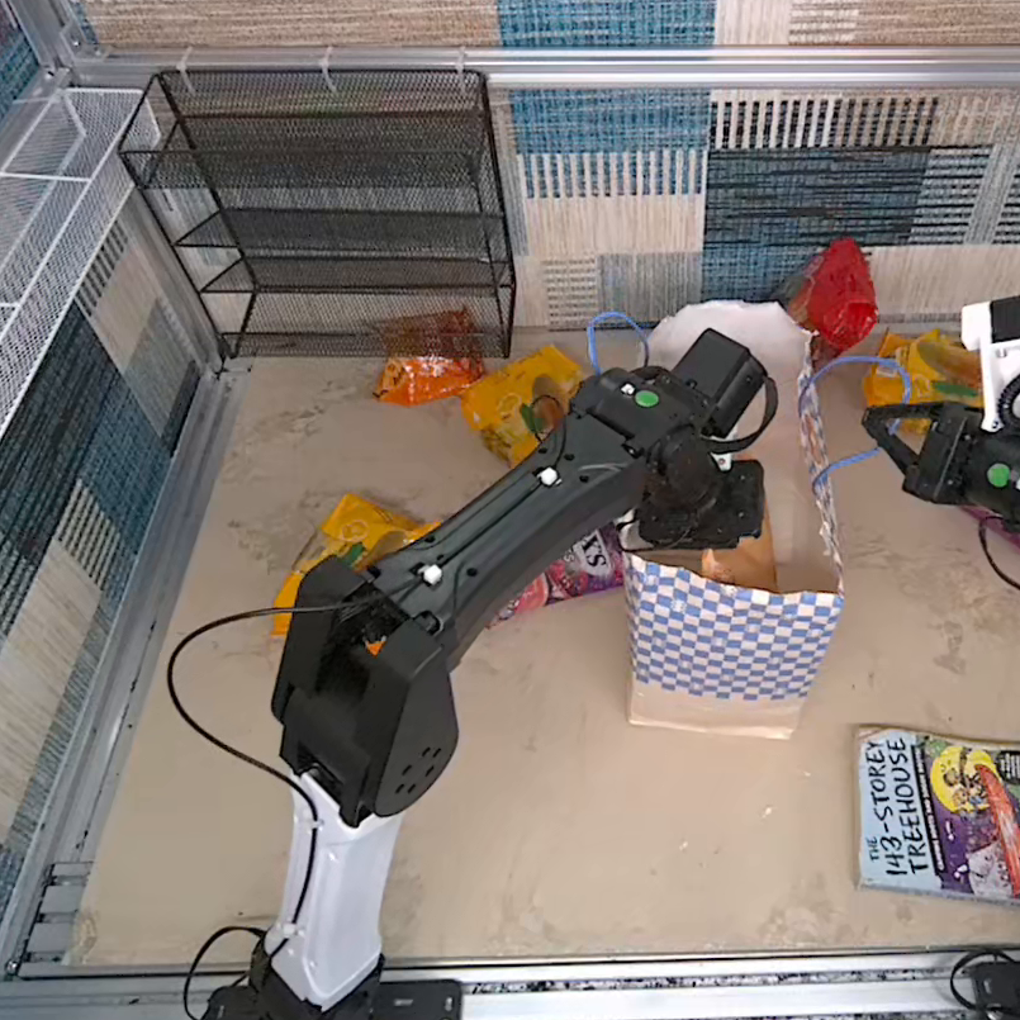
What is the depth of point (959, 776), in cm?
85.0
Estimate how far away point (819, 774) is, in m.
0.877
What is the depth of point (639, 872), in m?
0.827
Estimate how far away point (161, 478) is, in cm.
115.0
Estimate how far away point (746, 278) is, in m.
1.235
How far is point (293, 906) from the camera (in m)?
0.598
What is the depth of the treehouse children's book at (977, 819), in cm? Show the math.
True size ≈ 13.5 cm
Opposite edges: (970, 901), (984, 737)
Size in pixels = sqrt((984 - 970)^2 + (901 - 737)^2) = 165 px
Focal length ≈ 960 px
Distance = focal length * true size / size in pixels = 960 * 13.5 / 165 = 78.5 cm
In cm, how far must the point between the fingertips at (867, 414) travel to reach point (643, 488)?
20.8
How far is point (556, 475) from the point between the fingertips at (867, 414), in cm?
27.5
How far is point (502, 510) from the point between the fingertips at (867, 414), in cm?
31.3
